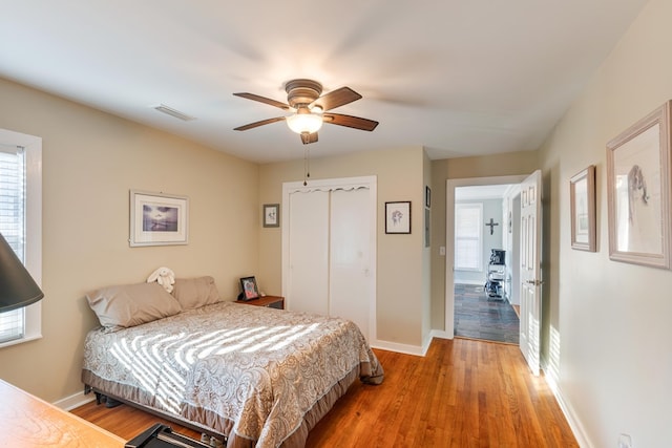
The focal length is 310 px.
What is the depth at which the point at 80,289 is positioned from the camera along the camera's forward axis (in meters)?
2.55

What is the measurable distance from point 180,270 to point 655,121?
3775mm

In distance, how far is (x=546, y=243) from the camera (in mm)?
3258

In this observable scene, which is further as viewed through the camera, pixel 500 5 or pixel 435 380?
pixel 435 380

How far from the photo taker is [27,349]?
7.36 feet

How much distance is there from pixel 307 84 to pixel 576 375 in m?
2.76

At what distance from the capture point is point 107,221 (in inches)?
108

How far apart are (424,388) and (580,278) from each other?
157cm

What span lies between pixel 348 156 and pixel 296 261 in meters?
1.60

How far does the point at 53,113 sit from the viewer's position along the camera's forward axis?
239 cm

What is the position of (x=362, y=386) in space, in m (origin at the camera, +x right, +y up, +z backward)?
(0.25, -1.49, -2.89)

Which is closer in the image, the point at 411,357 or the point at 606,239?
the point at 606,239

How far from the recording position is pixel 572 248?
2359 millimetres

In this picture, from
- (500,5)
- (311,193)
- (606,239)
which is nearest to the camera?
(500,5)

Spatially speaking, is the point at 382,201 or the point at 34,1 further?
the point at 382,201

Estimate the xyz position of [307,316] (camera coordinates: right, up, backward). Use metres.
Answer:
(-0.27, -0.88, -2.98)

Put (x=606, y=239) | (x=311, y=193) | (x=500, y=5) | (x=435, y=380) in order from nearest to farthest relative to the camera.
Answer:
(x=500, y=5) → (x=606, y=239) → (x=435, y=380) → (x=311, y=193)

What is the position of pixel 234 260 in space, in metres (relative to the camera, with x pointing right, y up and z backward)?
(-1.34, -0.49, -4.16)

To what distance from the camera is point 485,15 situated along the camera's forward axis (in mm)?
1470

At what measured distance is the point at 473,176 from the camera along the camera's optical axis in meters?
4.08

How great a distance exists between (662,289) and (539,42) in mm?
1310

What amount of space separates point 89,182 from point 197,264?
54.2 inches

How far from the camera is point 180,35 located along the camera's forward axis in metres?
1.64
